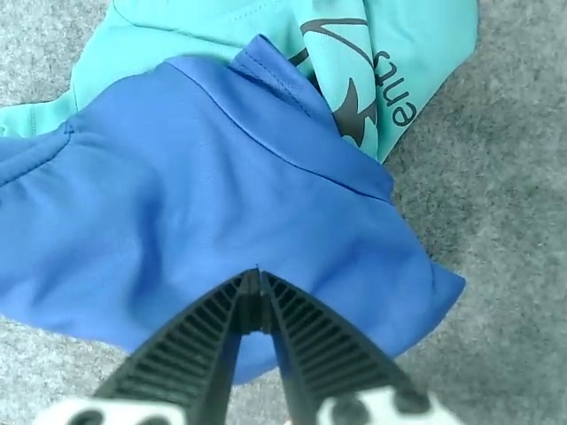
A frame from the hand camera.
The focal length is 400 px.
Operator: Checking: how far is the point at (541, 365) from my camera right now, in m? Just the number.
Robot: 0.247
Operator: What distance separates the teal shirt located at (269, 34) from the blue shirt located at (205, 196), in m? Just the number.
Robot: 0.090
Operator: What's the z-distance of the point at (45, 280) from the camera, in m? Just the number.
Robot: 0.140
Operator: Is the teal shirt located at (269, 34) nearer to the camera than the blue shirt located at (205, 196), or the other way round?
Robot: blue shirt
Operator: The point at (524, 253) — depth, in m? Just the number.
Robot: 0.238
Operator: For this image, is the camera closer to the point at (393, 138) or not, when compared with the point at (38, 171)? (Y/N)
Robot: N
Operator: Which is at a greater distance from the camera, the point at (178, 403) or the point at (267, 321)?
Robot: point at (267, 321)
